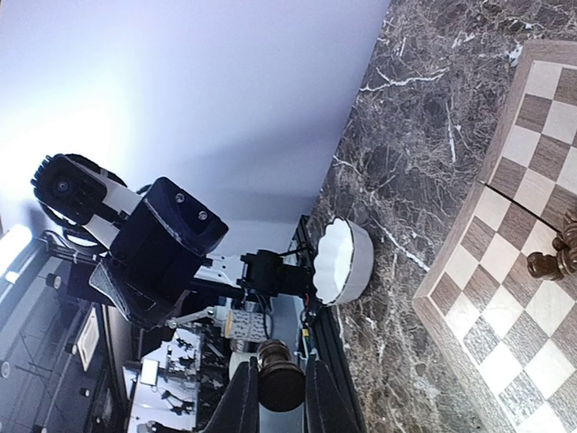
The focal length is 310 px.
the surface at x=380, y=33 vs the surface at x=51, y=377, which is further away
Farther: the surface at x=51, y=377
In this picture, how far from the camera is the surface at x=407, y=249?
The depth is 36.2 centimetres.
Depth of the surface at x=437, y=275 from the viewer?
Around 26.7 centimetres.
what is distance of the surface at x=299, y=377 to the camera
8.4 centimetres from the camera.
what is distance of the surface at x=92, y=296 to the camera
The surface at x=92, y=296 sits about 88.1 centimetres away.
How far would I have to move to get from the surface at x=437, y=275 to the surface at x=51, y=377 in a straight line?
480.3 centimetres
